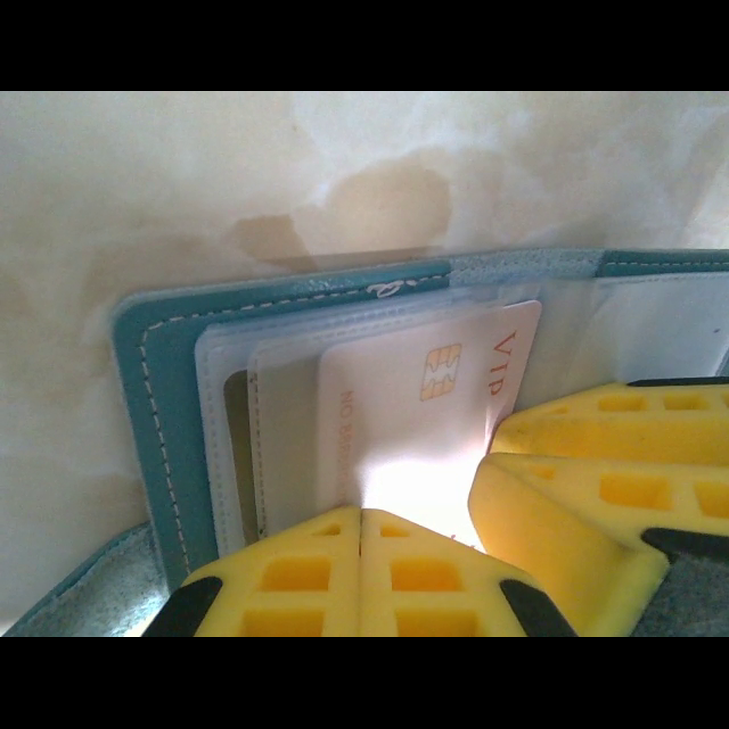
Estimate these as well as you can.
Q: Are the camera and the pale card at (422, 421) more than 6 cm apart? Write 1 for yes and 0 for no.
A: 1
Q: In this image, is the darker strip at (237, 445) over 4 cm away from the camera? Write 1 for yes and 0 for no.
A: 1
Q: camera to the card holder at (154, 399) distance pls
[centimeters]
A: Roughly 6.5 cm.
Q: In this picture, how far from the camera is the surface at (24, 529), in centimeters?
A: Roughly 6.7 cm.
